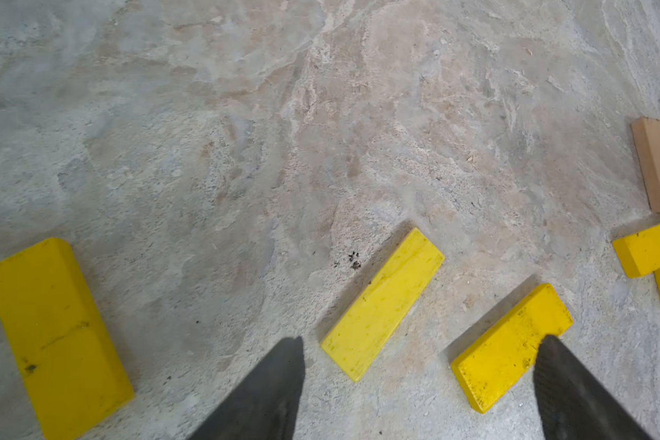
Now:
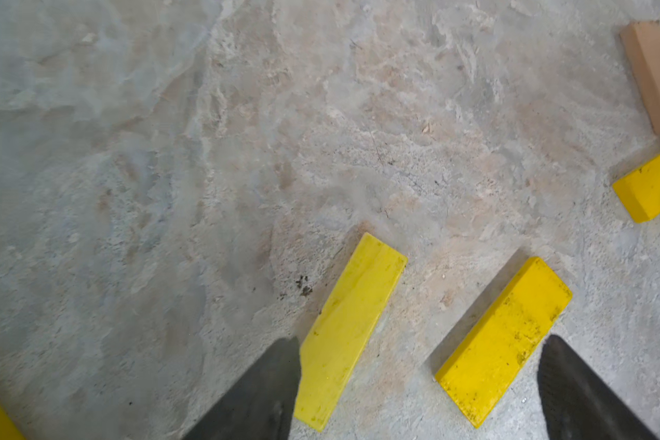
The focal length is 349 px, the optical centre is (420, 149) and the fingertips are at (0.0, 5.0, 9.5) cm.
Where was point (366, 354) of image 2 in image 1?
[397, 330]
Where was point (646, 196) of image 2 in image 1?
[639, 256]
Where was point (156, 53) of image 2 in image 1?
[267, 44]
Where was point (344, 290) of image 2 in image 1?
[392, 269]
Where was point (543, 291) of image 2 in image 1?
[550, 312]
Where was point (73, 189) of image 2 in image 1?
[183, 134]
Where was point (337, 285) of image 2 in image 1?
[387, 264]
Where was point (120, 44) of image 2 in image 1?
[241, 30]
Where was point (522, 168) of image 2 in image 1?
[542, 210]
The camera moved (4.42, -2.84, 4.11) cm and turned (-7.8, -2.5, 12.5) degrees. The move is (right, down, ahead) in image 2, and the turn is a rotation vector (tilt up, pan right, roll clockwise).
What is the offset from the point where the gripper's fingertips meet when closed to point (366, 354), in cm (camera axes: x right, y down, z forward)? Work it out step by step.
Match in image 1: (397, 330)
Lens distortion: small
Corrected for the turn = (397, 330) rotated by (7.8, 2.5, -12.5) degrees = (445, 273)
Disparity in y = 273 − 354 = -81 px
Pixels from centre = 273 − 149 = 124 px
Depth = (focal length × move down − pixels from centre × move ahead) ÷ disparity = (349 × (-2.84) − 124 × 4.11) ÷ (-81) = (-991.16 − 509.64) ÷ (-81) = -1500.8 ÷ (-81) = 18.5 cm
Right of the camera ≈ -2.8 cm
Down from the camera ≈ 10.1 cm
From the fingertips = (right, down, depth) − fingertips = (-2.8, 10.1, 18.5) − (0.0, 5.0, 9.5) = (-2.8, 5.1, 9.0) cm
Between the fingers? no
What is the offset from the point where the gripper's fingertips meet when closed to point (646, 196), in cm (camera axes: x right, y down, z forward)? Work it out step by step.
Match in image 1: (639, 256)
Lens distortion: small, but non-square pixels can throw off triangulation
Estimated depth ≈ 23.8 cm
Right of the camera ≈ 15.5 cm
Down from the camera ≈ 3.0 cm
From the fingertips = (right, down, depth) − fingertips = (15.5, 3.0, 23.8) − (0.0, 5.0, 9.5) = (15.5, -2.0, 14.3) cm
Between the fingers? no
